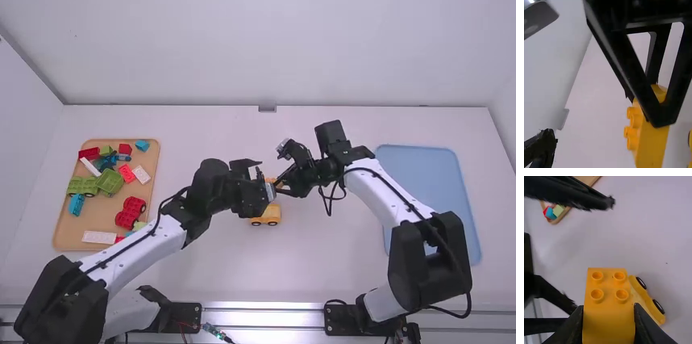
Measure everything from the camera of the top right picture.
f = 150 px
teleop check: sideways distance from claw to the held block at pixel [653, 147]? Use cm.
1.7 right
